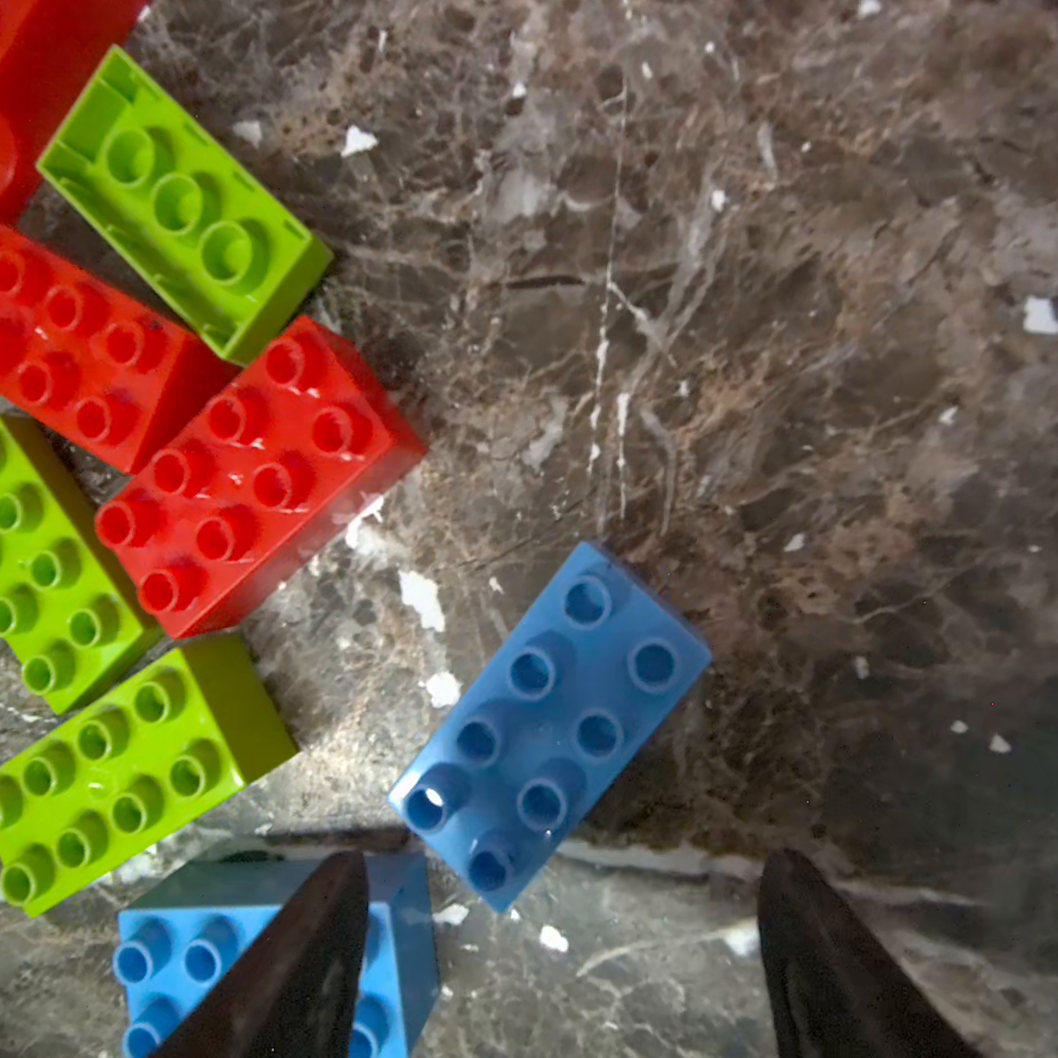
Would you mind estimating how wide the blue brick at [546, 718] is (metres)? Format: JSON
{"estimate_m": 0.031}
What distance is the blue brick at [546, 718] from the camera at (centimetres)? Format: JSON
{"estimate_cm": 11.4}
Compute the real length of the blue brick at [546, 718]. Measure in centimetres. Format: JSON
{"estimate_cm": 6.2}
